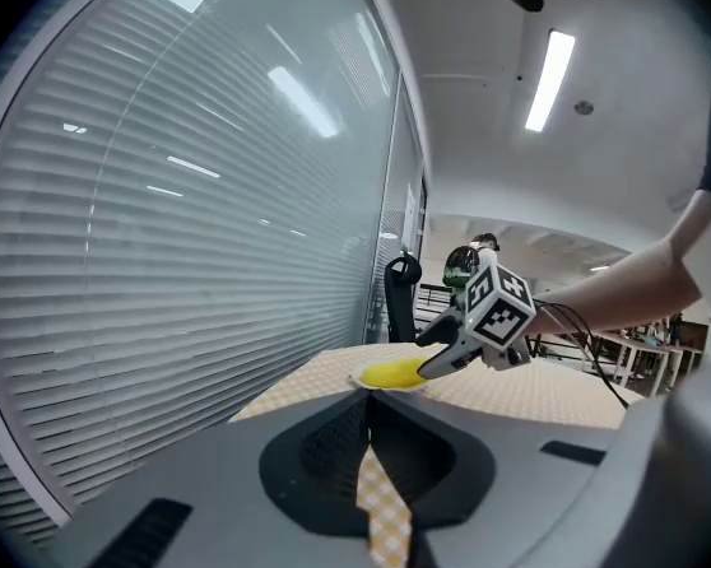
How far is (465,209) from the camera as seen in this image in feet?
8.698

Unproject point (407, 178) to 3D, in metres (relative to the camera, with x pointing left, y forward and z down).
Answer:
(-0.393, 1.373, -0.820)

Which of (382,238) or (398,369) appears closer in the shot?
(398,369)

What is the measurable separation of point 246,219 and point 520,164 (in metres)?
3.844

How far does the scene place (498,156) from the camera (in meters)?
2.362

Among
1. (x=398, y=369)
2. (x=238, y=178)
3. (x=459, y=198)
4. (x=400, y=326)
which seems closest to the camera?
(x=238, y=178)

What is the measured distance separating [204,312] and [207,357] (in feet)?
0.271

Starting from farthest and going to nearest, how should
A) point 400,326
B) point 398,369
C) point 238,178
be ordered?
point 400,326, point 398,369, point 238,178

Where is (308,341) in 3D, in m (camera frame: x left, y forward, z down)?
(0.145, 0.572, 0.179)

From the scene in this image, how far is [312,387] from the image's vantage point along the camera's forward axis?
0.316 metres

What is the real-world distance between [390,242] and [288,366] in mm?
924

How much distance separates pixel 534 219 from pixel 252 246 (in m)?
3.526

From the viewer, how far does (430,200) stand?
2.862 metres

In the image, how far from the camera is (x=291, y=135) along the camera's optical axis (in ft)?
1.222

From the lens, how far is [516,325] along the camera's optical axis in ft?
0.573

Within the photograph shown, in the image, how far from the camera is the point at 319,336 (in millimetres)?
620

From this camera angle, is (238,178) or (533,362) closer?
(238,178)

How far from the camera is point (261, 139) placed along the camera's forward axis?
312mm

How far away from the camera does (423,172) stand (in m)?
2.119

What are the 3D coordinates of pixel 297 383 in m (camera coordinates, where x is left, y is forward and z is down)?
(0.108, 0.321, 0.183)

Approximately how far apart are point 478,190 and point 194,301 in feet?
11.523

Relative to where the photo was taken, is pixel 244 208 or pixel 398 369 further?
pixel 398 369

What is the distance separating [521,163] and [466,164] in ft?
3.017
